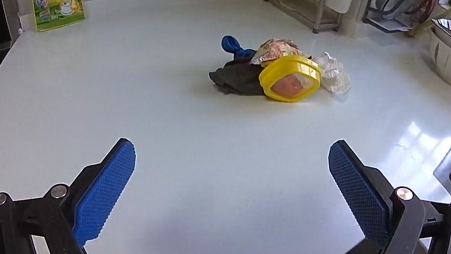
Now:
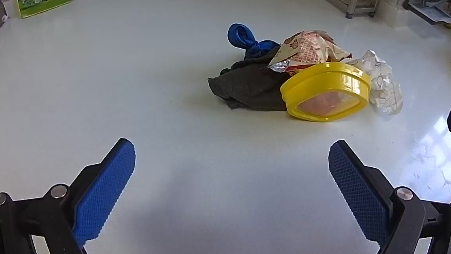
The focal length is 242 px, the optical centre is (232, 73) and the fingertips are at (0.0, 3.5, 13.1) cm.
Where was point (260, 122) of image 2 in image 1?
[247, 105]
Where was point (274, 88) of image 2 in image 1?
[255, 78]
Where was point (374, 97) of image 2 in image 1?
[329, 84]
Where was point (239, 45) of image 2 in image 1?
[230, 50]
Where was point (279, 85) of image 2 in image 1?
[258, 75]
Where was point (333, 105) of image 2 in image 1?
[296, 88]
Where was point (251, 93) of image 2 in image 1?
[239, 81]
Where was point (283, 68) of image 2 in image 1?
[260, 62]
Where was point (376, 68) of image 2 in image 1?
[329, 63]
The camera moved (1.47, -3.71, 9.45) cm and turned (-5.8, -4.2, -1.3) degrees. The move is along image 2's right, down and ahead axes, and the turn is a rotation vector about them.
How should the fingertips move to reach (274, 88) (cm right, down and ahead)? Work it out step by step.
Match in image 1: (255, 78)
Lens distortion: small
With the camera's turn undone = (255, 78) rotated by (5.8, 4.2, 1.3) degrees = (273, 54)
Disparity in y = 54 - 88 = -34 px
Pixels from centre = 54 - 73 = -19 px
Depth = (focal length * move down - pixels from centre * move ahead) / disparity = (242 * (-3.71) - (-19) * 9.45) / (-34) = (-897.82 - (-179.55)) / (-34) = -718.27 / (-34) = 21.1 cm
Right of the camera = (x - centre x) * depth / focal length = (274 - 232) * 21.1 / 242 = 3.7 cm
Down from the camera = (y - centre y) * depth / focal length = (88 - 73) * 21.1 / 242 = 1.3 cm
Offset = (right, down, depth) - fingertips = (3.7, 1.3, 21.1) - (0.0, 3.5, 13.1) = (3.7, -2.2, 8.0) cm
Is that point where the fingertips would close? no
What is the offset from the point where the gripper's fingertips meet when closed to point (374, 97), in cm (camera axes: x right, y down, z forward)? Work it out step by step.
Match in image 1: (329, 84)
Lens distortion: large, but it has little effect on this depth
With the camera's turn undone = (329, 84) rotated by (5.8, 4.2, 1.3) degrees = (350, 62)
Disparity in y = 62 - 97 = -35 px
Pixels from centre = 62 - 73 = -11 px
Depth = (focal length * move down - pixels from centre * move ahead) / disparity = (242 * (-3.71) - (-11) * 9.45) / (-35) = (-897.82 - (-103.95)) / (-35) = -793.87 / (-35) = 22.7 cm
Right of the camera ~ 15.3 cm
Down from the camera ~ 2.6 cm
Offset = (right, down, depth) - fingertips = (15.3, 2.6, 22.7) - (0.0, 3.5, 13.1) = (15.3, -0.9, 9.6) cm
Is that point where the fingertips would close? no
